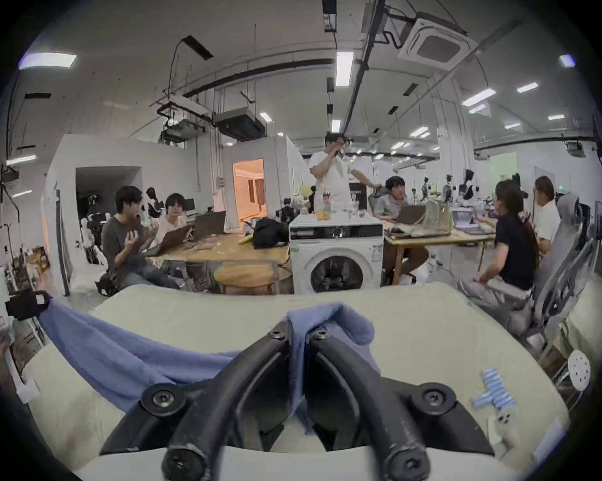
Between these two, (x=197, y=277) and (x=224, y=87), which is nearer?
(x=197, y=277)

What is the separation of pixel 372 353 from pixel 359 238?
2.387 feet

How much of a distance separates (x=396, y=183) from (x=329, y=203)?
99.9cm

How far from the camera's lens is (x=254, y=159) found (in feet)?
18.678

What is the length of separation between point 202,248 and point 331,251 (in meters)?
0.834

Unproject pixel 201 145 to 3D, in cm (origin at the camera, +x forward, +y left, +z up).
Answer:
(504.3, 327.1, 317.5)

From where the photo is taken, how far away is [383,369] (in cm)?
39.4

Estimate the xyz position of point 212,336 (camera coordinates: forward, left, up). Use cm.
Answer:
(56.8, 32.2, -35.1)

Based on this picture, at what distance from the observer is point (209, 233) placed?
4.392ft

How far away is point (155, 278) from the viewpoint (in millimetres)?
1204

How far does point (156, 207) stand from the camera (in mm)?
2838

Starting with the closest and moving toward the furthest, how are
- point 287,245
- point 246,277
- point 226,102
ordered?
point 287,245 → point 246,277 → point 226,102

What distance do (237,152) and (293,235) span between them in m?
5.780

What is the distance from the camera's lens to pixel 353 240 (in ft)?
3.575

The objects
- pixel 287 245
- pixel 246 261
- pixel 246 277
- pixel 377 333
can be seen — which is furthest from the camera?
pixel 246 277

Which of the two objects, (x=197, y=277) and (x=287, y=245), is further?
(x=197, y=277)

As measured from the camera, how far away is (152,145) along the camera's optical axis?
3562mm

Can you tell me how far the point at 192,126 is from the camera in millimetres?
4166

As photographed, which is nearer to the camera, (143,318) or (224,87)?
(143,318)

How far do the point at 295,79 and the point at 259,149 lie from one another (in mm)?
2804

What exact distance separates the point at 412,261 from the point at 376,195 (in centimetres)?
89.2

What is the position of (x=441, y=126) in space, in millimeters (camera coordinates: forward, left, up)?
(4151, -4605, 3738)

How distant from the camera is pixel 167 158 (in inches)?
163.73
